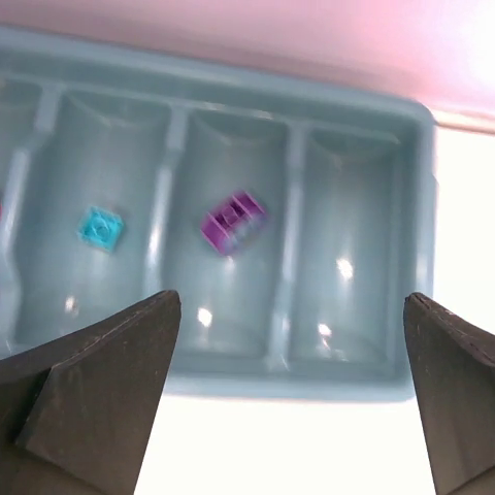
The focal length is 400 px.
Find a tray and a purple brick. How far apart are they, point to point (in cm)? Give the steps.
Tray: at (129, 141), depth ≈ 43.1 cm
Purple brick: at (235, 221), depth ≈ 40.4 cm
Offset across the image ≈ 14.8 cm
Depth offset = 43.1 − 40.4 = 2.7 cm
Total distance = √(offset across the image² + depth offset²) = √(14.8² + 2.7²) = 15.0 cm
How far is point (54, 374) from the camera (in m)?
0.075
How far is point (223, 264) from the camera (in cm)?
43.0
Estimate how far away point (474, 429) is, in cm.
8.6
